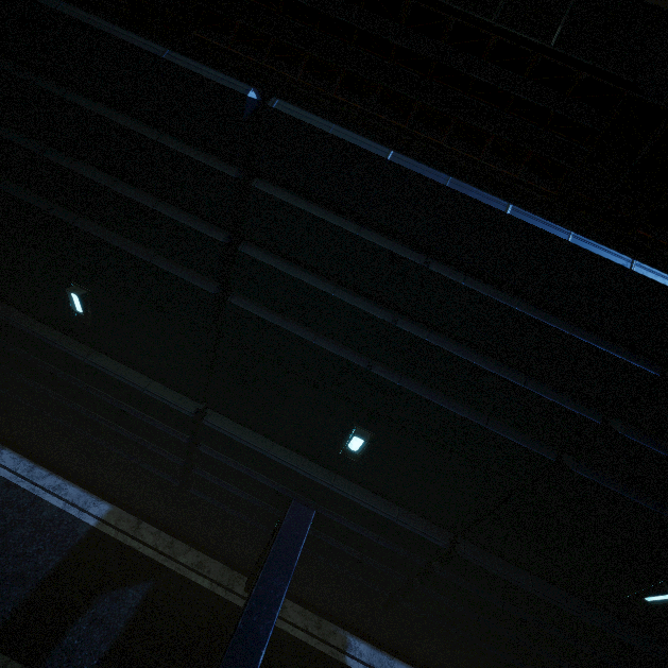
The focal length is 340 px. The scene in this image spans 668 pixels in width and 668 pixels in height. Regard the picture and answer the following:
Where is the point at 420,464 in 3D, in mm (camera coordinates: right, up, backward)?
(1616, -2436, -6358)

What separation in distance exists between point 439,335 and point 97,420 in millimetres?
8492

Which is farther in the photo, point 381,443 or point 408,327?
point 381,443

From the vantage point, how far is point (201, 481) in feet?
27.6

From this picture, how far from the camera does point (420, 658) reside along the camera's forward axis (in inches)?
395

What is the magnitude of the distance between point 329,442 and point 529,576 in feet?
16.5

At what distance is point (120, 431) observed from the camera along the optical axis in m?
8.44

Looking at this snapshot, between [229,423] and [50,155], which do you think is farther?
[229,423]

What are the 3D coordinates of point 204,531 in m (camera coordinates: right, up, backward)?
(-3.83, -5.84, -10.10)

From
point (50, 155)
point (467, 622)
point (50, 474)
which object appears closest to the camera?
point (50, 155)

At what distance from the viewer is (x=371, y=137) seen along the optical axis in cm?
425

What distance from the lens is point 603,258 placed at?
379 centimetres

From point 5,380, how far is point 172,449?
493 centimetres

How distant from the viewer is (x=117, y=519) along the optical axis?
34.1 ft

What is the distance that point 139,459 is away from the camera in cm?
876

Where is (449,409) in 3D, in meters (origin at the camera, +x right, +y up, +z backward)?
(1.82, -1.18, -5.33)

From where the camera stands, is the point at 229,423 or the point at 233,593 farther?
the point at 233,593

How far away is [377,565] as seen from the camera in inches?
317

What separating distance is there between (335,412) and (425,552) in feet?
12.5

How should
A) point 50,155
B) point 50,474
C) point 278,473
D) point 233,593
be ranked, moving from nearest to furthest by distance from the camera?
1. point 50,155
2. point 278,473
3. point 233,593
4. point 50,474

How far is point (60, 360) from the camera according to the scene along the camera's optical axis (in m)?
7.69

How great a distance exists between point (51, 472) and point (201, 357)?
847 cm

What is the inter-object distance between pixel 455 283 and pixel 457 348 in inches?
40.1
